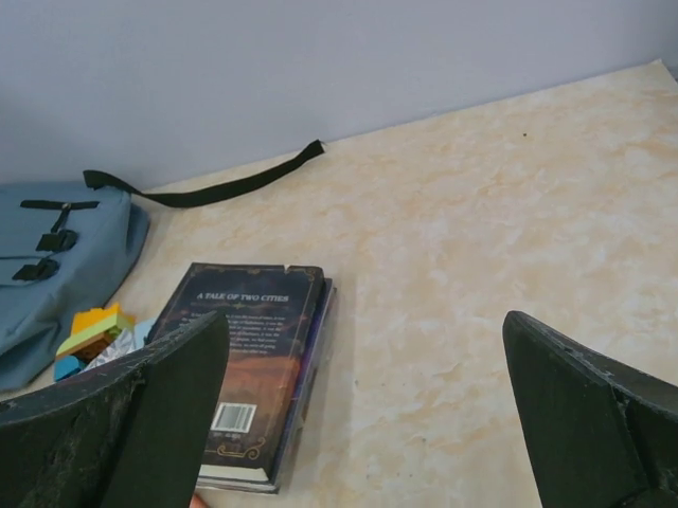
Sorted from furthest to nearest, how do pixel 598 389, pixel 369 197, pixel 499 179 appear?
1. pixel 369 197
2. pixel 499 179
3. pixel 598 389

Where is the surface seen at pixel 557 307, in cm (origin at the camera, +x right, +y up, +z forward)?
(19.3, -4.7, 38.7)

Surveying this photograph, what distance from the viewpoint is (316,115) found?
0.68 meters

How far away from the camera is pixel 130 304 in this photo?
62.5cm

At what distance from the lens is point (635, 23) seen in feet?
1.72

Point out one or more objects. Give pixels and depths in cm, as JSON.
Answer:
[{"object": "dark book", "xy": [253, 360], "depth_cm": 40.0}, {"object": "backpack", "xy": [3, 275], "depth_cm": 67.4}]

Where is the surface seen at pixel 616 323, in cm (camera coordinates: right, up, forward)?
(22.9, -5.7, 35.7)

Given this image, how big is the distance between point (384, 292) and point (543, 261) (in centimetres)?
16.1

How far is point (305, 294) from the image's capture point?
1.470 ft

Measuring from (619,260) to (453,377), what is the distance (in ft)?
0.60

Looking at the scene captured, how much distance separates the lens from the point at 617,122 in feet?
1.65

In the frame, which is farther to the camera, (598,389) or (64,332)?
(64,332)

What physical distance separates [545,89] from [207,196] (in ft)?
1.68

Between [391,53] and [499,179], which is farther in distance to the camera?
[391,53]

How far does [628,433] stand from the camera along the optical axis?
73mm

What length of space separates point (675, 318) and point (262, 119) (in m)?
0.58

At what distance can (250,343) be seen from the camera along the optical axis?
41.4 centimetres

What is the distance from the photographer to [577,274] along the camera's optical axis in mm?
400
